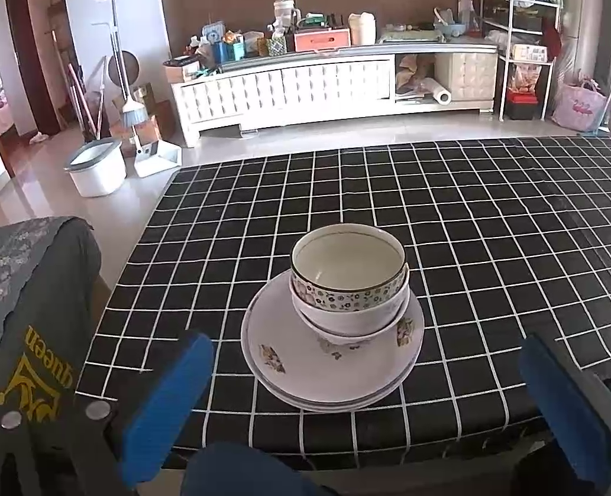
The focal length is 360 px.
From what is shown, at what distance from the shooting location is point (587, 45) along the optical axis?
4.418 ft

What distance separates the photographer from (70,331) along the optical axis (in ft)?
2.082

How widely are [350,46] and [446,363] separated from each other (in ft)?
5.414

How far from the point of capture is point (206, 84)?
5.549 ft

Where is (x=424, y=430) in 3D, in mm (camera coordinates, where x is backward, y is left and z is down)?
(-300, -106, 176)

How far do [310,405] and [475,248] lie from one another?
32.0cm

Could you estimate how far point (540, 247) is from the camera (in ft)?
1.460

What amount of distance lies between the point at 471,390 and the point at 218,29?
2084 millimetres

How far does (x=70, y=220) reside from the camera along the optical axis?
0.734 m

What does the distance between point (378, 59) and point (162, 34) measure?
51.50 inches

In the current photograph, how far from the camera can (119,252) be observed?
51.81 inches

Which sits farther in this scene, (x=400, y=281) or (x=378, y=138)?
(x=378, y=138)

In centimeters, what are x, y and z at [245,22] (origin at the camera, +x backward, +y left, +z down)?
(-177.9, 39.6, -127.6)

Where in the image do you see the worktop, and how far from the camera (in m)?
(537,231), 0.469 m

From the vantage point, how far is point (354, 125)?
1843mm

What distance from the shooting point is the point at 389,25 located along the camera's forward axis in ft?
5.293

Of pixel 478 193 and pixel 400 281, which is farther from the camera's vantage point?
pixel 478 193

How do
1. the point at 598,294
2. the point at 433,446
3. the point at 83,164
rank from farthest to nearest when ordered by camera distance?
the point at 83,164 > the point at 598,294 > the point at 433,446
